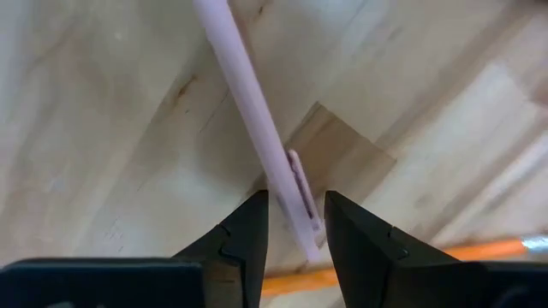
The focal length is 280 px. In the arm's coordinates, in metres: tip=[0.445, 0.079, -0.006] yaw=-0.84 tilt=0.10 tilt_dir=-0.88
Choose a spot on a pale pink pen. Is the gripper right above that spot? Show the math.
Pale pink pen: at (280, 162)
Spot straight below the gripper: (301, 204)
Offset right in the image: about -0.009 m
Offset up in the image: about 0.019 m
Image right, in the arm's axes = (cos(yaw), sin(yaw)) = (cos(-0.84), sin(-0.84)) = (0.667, -0.745)
Image up, in the arm's axes = (-sin(yaw), cos(yaw)) = (0.745, 0.667)
Move = offset right * image right + offset up * image up = -0.009 * (0.667, -0.745) + 0.019 * (0.745, 0.667) = (0.008, 0.019) m
New position = tip + move = (0.445, 0.079) + (0.008, 0.019) = (0.453, 0.098) m
Distance to move = sqrt(0.008^2 + 0.019^2) = 0.021 m
Lined up (within 0.02 m)? 0.021 >= 0.02, so no
